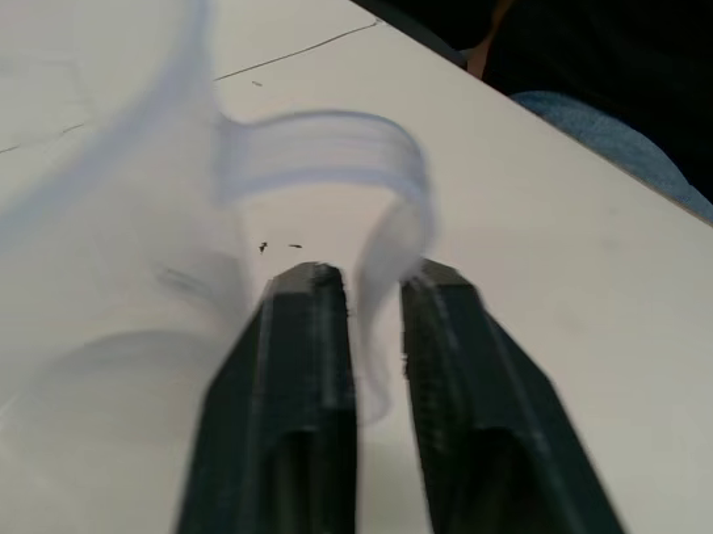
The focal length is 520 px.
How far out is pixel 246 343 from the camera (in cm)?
6.8

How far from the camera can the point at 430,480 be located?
0.239 feet

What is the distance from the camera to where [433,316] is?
0.072m

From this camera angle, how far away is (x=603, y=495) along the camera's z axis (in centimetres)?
6.3

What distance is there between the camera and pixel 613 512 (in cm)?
6.3

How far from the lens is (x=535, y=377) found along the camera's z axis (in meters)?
0.067

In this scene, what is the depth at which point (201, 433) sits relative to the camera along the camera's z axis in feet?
0.206

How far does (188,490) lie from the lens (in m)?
0.060
